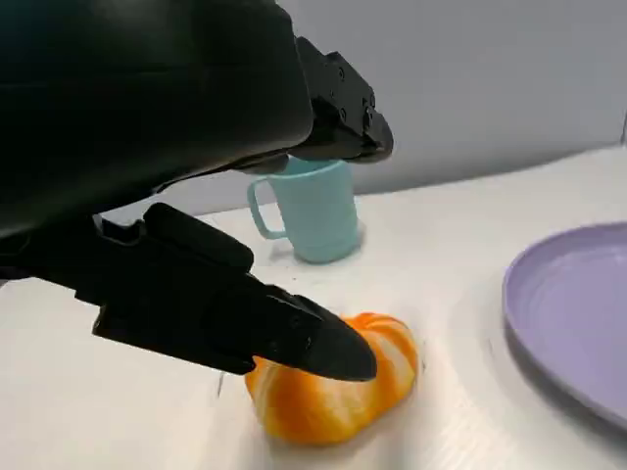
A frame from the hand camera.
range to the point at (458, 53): 39 centimetres
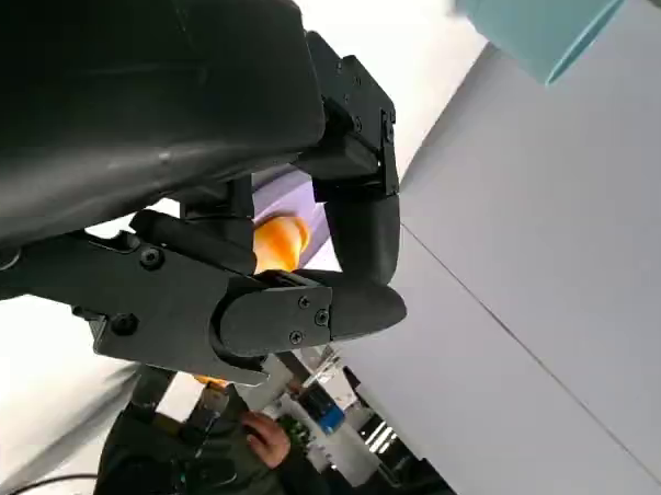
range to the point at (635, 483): 51 centimetres
